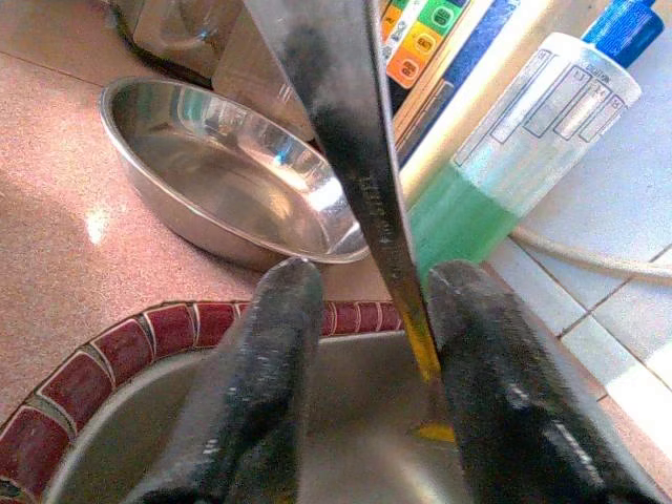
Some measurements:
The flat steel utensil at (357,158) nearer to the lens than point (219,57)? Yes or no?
yes
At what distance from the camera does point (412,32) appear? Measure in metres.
approximately 0.302 metres
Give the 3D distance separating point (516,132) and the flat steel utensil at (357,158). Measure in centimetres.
approximately 20.5 centimetres
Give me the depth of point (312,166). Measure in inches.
approximately 11.3 inches
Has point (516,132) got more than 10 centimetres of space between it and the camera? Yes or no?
yes
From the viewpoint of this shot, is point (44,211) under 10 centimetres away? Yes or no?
no
